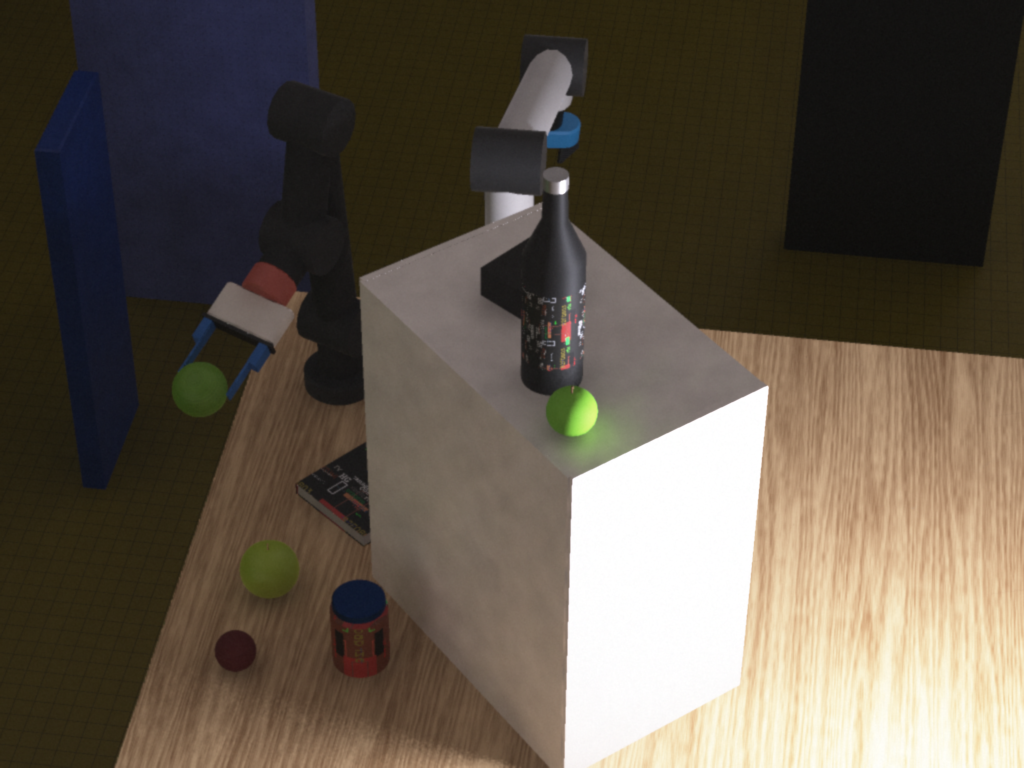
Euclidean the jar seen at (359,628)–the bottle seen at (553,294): 0.64 m
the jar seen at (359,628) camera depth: 3.30 m
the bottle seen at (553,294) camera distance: 2.90 m
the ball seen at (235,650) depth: 3.34 m
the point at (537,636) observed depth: 3.12 m
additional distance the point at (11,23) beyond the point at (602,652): 3.20 m
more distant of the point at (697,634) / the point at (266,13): the point at (266,13)
